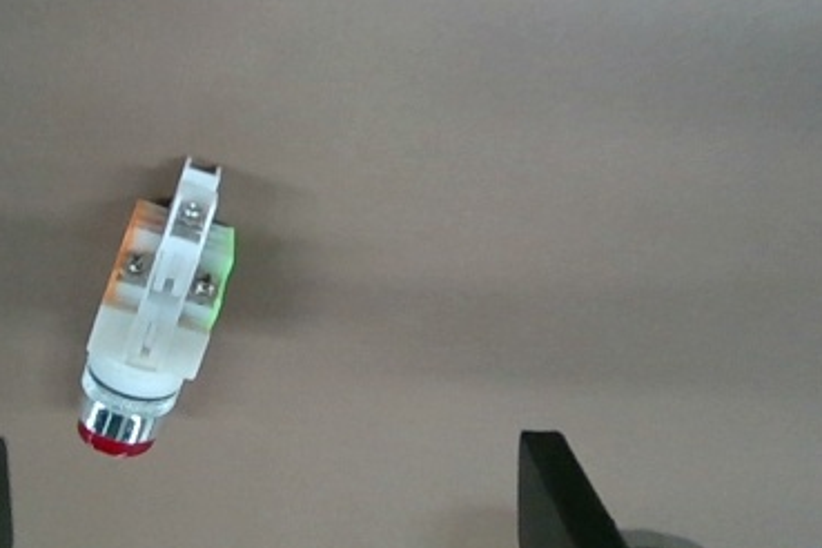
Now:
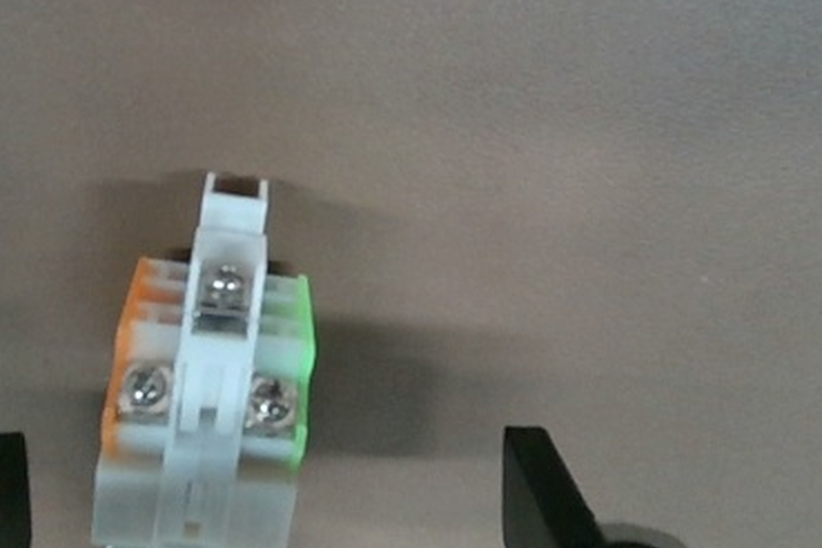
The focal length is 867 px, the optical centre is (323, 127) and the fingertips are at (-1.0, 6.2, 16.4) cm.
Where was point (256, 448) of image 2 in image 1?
[191, 309]
